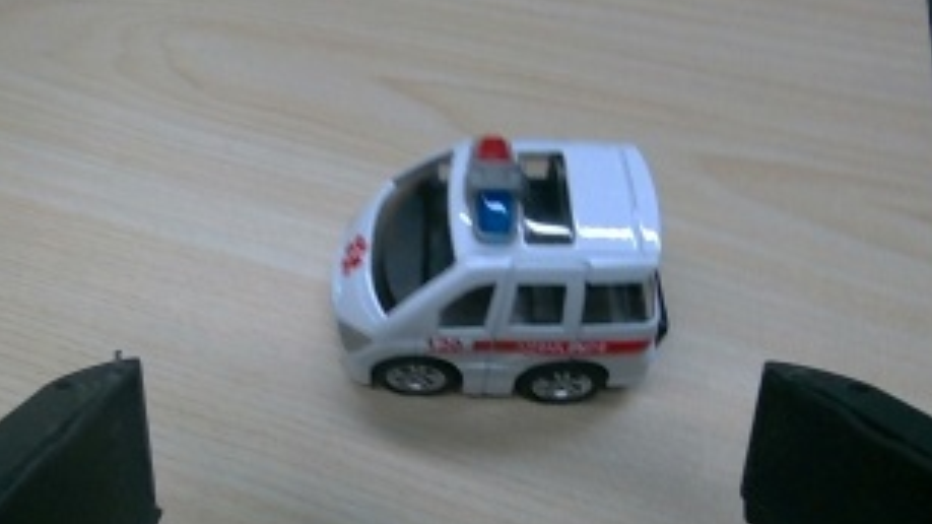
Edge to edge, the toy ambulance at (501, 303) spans 2.3in.
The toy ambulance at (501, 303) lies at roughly 4.4in from the camera.
